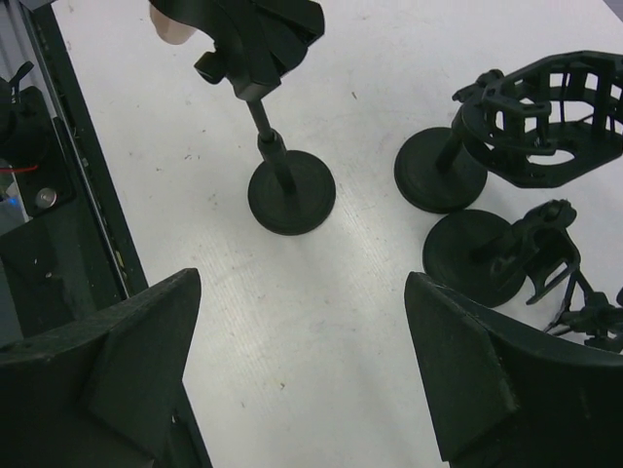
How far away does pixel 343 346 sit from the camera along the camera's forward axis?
1.434 feet

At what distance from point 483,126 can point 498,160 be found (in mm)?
25

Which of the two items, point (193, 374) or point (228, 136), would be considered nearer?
point (193, 374)

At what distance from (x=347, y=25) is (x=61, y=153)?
1.448ft

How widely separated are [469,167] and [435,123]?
7.8 cm

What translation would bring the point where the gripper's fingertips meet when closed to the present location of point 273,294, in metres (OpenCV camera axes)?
(-0.041, 0.056, 0.311)

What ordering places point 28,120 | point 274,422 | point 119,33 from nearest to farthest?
point 274,422
point 28,120
point 119,33

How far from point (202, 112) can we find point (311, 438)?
43.6 centimetres

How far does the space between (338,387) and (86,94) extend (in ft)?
1.782

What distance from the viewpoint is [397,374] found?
423mm

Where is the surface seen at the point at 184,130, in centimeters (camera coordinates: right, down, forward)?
(-17.3, -14.2, 53.0)

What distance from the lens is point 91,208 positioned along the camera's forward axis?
52.0 cm

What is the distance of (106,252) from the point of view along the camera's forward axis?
50.1cm

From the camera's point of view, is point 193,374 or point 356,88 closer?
point 193,374

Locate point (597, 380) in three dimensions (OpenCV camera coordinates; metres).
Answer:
(0.039, 0.020, 0.052)

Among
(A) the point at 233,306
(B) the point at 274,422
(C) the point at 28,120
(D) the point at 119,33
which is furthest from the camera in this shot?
(D) the point at 119,33

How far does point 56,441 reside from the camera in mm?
68

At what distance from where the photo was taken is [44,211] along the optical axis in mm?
516

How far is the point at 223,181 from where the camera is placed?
19.83 inches

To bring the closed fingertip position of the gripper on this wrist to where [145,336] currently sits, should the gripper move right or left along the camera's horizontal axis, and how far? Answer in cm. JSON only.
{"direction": "left", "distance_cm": 4.1}

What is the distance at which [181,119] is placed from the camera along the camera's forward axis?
0.535 m

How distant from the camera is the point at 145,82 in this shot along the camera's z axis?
0.557m

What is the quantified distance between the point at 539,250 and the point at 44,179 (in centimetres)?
59.5

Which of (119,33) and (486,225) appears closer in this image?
(486,225)

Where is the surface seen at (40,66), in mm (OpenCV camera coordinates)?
(-415, -255, 584)

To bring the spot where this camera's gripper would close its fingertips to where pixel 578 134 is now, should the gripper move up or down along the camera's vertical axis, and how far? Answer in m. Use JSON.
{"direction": "up", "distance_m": 0.089}

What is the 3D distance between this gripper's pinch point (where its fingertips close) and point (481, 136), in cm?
17.1
